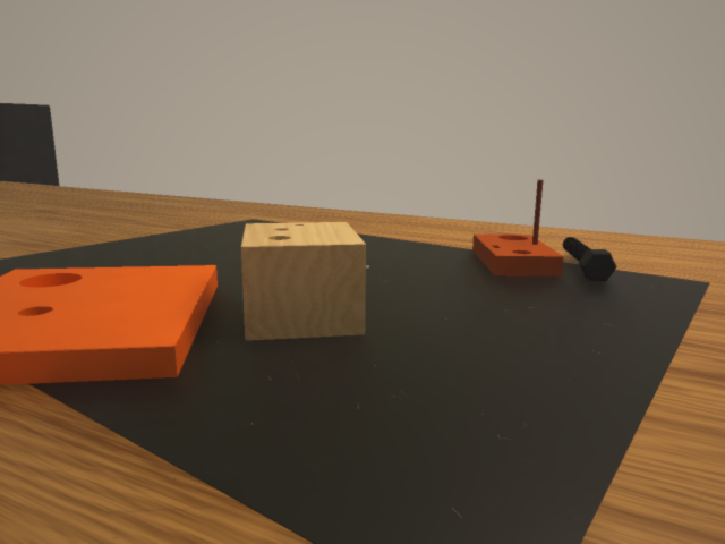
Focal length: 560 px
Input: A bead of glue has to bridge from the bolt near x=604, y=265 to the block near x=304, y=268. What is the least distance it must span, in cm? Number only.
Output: 20.7
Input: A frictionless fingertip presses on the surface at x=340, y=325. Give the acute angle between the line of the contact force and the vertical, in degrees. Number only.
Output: 90
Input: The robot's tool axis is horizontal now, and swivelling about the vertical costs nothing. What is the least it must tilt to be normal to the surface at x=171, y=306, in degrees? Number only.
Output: 90
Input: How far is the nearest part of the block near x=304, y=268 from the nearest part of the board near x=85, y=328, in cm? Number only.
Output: 2.8
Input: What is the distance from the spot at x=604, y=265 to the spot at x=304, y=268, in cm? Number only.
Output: 27.9
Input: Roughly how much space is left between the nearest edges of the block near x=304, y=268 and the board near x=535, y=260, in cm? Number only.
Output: 14.6
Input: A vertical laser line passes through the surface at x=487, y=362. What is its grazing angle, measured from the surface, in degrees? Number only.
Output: 90
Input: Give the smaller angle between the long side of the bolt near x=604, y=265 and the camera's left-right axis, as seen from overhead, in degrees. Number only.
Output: 84
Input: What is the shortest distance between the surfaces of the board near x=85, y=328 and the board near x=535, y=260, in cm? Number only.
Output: 23.7
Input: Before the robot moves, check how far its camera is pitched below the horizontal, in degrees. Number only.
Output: 14
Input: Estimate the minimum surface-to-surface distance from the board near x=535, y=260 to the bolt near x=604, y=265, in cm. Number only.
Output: 1.3
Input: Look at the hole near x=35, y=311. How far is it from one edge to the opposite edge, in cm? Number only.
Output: 1.8
